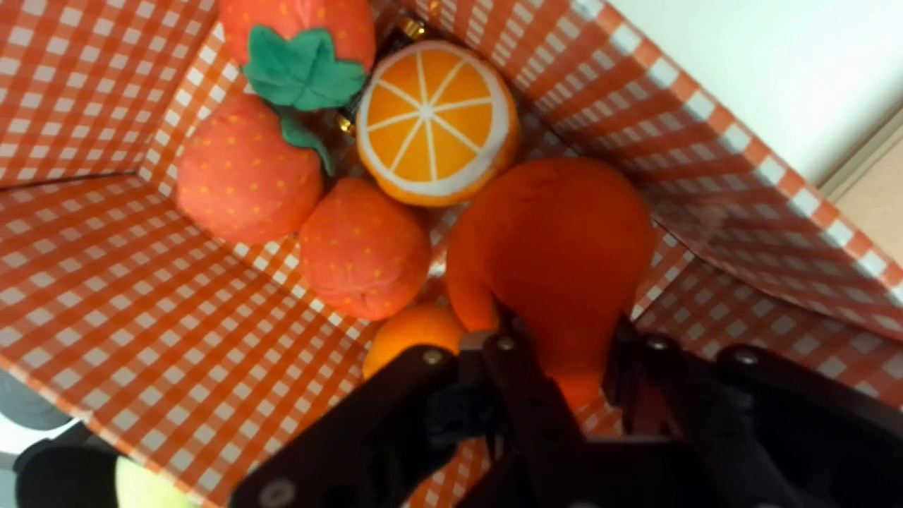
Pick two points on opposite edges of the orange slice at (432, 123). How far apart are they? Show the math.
True size ≈ 5.3 cm
Edge pixels: (370, 172), (496, 75)
Size in pixels = sqrt((496 - 370)^2 + (172 - 75)^2) = 159 px
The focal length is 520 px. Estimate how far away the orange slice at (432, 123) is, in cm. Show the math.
Depth = focal length * true size / size in pixels = 520 * 5.3 / 159 = 17.3 cm
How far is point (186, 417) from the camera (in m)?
0.171
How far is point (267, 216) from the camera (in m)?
0.176
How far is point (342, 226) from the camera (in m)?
0.182
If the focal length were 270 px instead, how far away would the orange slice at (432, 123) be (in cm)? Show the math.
Depth = focal length * true size / size in pixels = 270 * 5.3 / 159 = 9.0 cm
